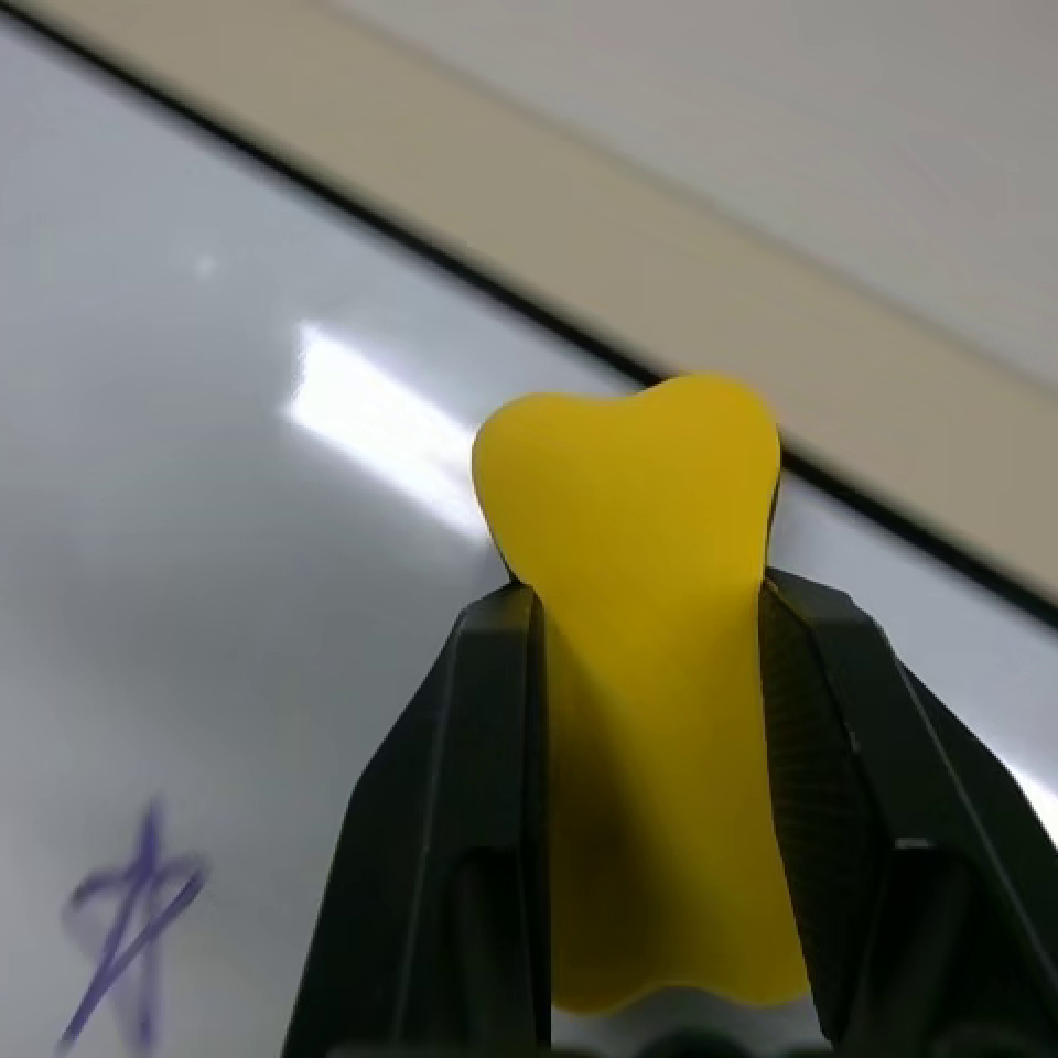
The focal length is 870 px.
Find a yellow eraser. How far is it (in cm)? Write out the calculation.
Pixel: (638, 640)
Opposite edges: (622, 396), (654, 991)
Size in the image = sqrt((654 - 622)^2 + (991 - 396)^2) = 596 px
Actual size ≈ 6.5 cm
Depth = focal length * actual size / size in the image = 870 * 6.5 / 596 = 9.5 cm
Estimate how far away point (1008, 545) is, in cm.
11.8
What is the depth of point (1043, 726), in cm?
11.2
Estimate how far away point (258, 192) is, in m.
0.136
